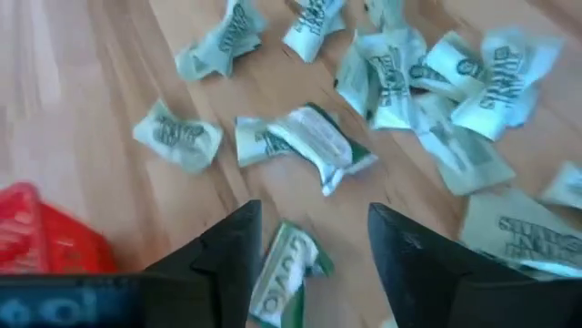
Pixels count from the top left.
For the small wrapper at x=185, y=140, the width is 27 mm.
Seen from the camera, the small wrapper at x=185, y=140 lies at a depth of 185 mm.
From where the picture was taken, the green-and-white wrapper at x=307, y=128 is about 163 mm away.
